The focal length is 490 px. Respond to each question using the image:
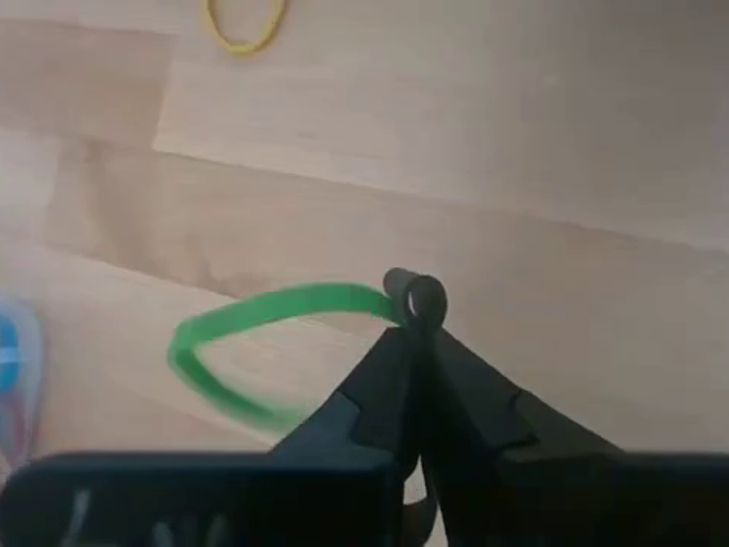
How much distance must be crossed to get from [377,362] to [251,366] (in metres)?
0.10

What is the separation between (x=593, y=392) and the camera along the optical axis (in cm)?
14.1

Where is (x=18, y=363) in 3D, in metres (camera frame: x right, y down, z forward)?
(-0.144, 0.038, 0.206)

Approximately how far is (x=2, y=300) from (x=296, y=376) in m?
0.14

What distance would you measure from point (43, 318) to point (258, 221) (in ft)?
0.36

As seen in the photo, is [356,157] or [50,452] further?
[50,452]

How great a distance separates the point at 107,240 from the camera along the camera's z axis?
201 mm

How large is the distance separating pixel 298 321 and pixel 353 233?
1.42 inches

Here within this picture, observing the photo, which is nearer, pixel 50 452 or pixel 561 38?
pixel 561 38

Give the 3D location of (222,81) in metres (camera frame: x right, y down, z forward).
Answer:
(-0.054, -0.073, 0.187)

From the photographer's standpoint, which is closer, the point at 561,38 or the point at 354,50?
the point at 561,38

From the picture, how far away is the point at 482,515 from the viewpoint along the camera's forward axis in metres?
0.07

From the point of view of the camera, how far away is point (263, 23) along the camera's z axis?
0.18 meters

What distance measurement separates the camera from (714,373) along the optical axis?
131 mm

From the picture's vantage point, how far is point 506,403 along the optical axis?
0.07 meters

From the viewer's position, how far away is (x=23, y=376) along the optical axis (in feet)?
0.68

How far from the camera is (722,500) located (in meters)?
0.03

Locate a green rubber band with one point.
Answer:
(242, 342)
